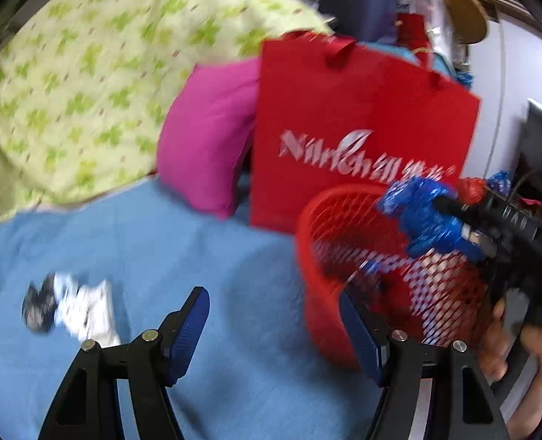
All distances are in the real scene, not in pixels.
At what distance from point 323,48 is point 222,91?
265 mm

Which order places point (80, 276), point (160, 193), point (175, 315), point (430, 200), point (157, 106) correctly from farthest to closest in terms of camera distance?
point (157, 106), point (160, 193), point (80, 276), point (430, 200), point (175, 315)

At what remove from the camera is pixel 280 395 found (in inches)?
7.35

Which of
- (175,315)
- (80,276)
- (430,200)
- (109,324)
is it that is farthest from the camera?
(80,276)

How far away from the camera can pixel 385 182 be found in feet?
0.918

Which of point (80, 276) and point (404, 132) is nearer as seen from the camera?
point (404, 132)

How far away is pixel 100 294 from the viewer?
9.42 inches

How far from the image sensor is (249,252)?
0.375 m

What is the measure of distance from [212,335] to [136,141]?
78.4 centimetres

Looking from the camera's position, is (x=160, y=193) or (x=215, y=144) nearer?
(x=215, y=144)

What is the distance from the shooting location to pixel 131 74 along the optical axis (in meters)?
0.639

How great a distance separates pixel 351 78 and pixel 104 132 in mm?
871

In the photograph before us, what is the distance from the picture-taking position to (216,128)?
15.77 inches

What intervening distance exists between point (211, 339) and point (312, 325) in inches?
4.77

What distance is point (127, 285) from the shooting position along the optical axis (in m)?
0.292

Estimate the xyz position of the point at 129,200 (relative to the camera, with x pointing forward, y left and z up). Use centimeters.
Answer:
(53.3, 38.7, 5.8)

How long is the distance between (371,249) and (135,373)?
0.324 meters

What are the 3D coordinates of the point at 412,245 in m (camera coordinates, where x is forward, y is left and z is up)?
(0.185, -0.135, -0.022)

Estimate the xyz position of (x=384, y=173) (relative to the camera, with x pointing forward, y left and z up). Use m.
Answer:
(0.273, -0.152, 0.064)

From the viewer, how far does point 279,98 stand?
0.886 feet

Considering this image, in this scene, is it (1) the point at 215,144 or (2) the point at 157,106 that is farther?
(2) the point at 157,106

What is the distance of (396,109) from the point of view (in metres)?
0.218

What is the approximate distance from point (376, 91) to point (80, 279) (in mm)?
541
